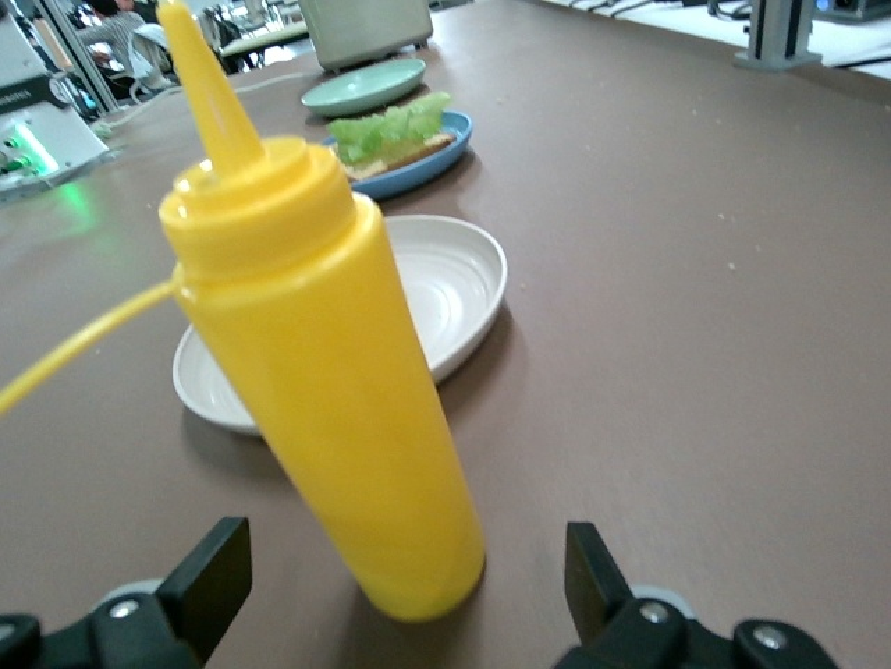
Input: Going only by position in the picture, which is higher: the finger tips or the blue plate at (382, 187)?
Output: the blue plate at (382, 187)
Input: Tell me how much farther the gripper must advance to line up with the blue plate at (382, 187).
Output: roughly 33.0cm
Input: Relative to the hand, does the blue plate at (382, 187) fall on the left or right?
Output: left
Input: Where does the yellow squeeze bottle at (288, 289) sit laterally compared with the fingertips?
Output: 1.9cm left
